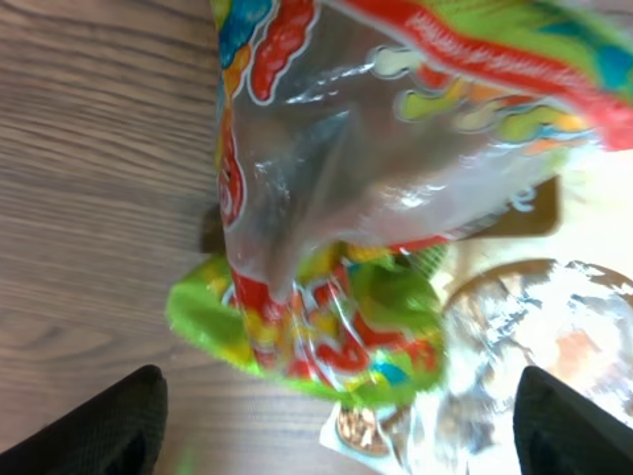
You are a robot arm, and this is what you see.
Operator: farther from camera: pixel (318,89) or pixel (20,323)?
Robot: Pixel (20,323).
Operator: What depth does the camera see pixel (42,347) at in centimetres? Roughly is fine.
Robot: 24 cm.
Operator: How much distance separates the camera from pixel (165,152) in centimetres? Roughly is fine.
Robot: 17 cm.
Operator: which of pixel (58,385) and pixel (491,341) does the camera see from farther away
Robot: Pixel (58,385).
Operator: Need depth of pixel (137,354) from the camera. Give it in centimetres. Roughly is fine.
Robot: 23 cm.
